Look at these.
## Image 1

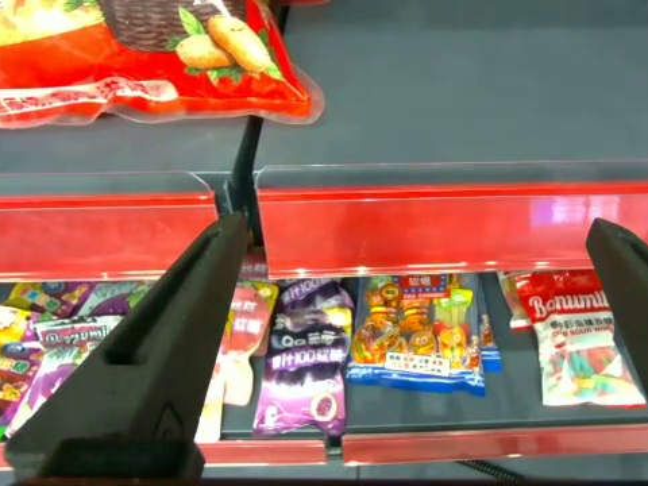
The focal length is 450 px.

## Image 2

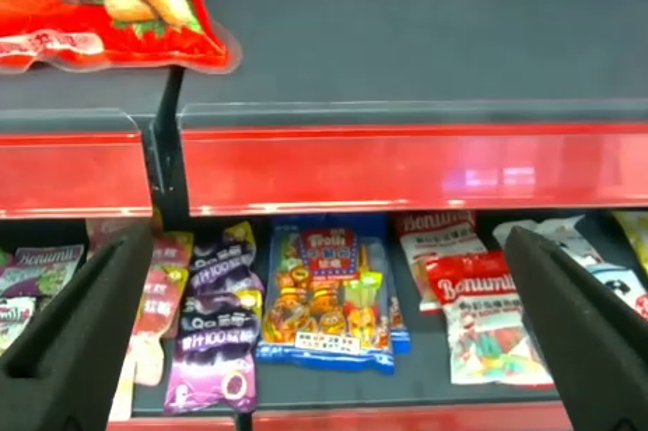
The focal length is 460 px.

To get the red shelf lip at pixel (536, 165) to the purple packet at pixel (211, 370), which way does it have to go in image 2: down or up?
down
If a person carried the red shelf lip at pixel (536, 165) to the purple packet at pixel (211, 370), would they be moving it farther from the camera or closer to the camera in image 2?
farther
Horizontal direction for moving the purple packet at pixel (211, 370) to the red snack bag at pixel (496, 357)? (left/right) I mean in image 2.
right
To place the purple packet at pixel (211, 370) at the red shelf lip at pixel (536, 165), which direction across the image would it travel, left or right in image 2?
right
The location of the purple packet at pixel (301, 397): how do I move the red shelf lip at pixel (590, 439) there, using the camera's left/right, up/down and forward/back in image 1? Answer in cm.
31.2 left, then 4.5 up, then 0.4 forward
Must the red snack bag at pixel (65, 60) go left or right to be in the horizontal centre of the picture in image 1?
right
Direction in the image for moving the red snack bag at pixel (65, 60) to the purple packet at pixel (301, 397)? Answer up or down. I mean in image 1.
down
